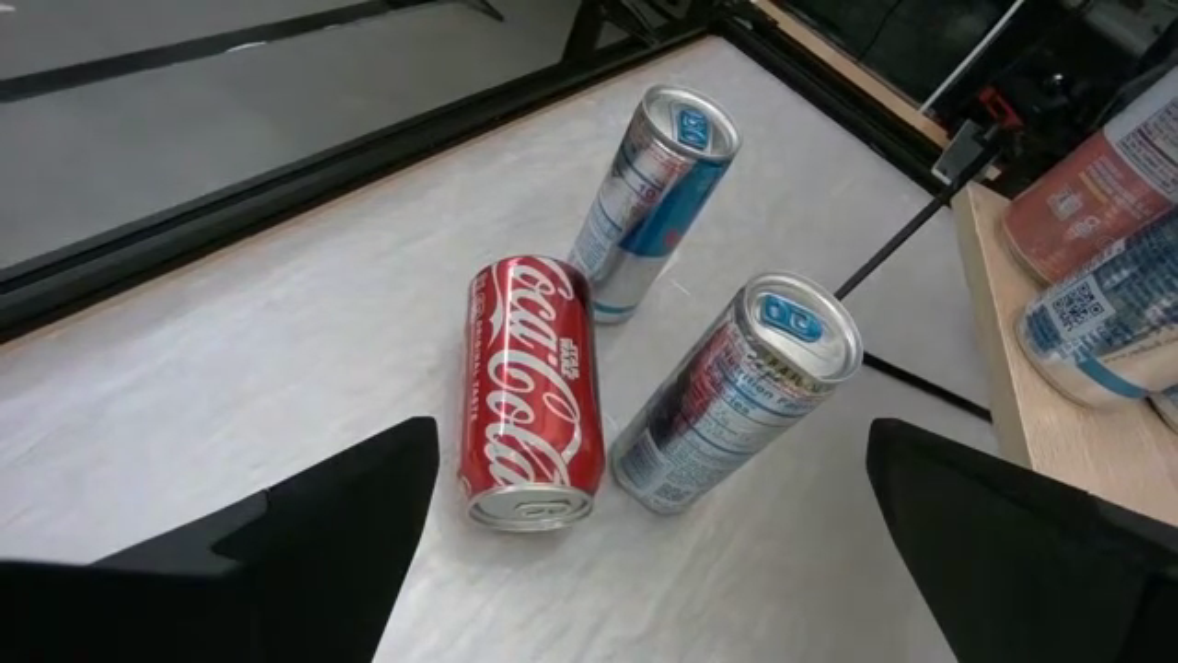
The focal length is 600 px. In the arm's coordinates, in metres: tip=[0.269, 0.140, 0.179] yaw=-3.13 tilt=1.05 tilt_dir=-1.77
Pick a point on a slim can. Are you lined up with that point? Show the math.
Slim can: at (1097, 323)
Where the gripper would land, going straight down: (466, 643)
Offset right in the picture ≈ 0.185 m
Offset up in the picture ≈ 0.084 m
Picture right, in the arm's axes = (cos(yaw), sin(yaw)) = (cos(-3.13), sin(-3.13)) = (-1.000, -0.012)
Picture up, in the arm's axes = (-sin(yaw), cos(yaw)) = (0.012, -1.000)
Move = offset right · picture right + offset up · picture up = 0.185 · (-1.000, -0.012) + 0.084 · (0.012, -1.000) = (-0.184, -0.086) m
Goal = tip + move = (0.269, 0.140) + (-0.184, -0.086) = (0.085, 0.054) m
Length of the move = √((-0.184)² + (-0.086)²) = 0.203 m
Lined up (within 0.02 m)? 0.203 ≥ 0.02, so no
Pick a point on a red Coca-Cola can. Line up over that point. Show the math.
Red Coca-Cola can: at (534, 448)
Where the gripper would land, going straight down: (466, 643)
Offset right in the picture ≈ 0.007 m
Offset up in the picture ≈ 0.059 m
Picture right, in the arm's axes = (cos(yaw), sin(yaw)) = (cos(-3.13), sin(-3.13)) = (-1.000, -0.012)
Picture up, in the arm's axes = (-sin(yaw), cos(yaw)) = (0.012, -1.000)
Move = offset right · picture right + offset up · picture up = 0.007 · (-1.000, -0.012) + 0.059 · (0.012, -1.000) = (-0.006, -0.059) m
Goal = tip + move = (0.269, 0.140) + (-0.006, -0.059) = (0.263, 0.081) m
Length of the move = √((-0.006)² + (-0.059)²) = 0.059 m
Lined up before the move (within 0.02 m)? 0.059 ≥ 0.02, so no
